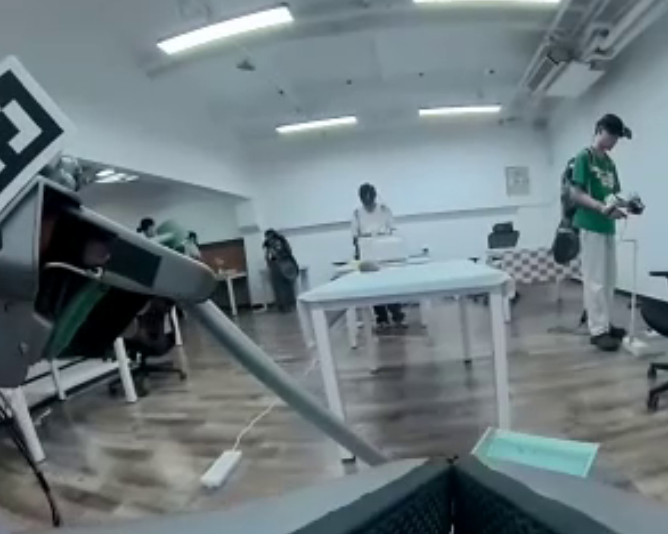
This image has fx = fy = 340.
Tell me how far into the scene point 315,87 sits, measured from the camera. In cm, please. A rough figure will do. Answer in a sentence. Looking through the camera, point 315,87 is about 494 centimeters away.
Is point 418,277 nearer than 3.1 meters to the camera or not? yes
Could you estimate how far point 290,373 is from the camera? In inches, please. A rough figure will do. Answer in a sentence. The camera sees point 290,373 at a depth of 108 inches.
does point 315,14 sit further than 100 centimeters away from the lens yes
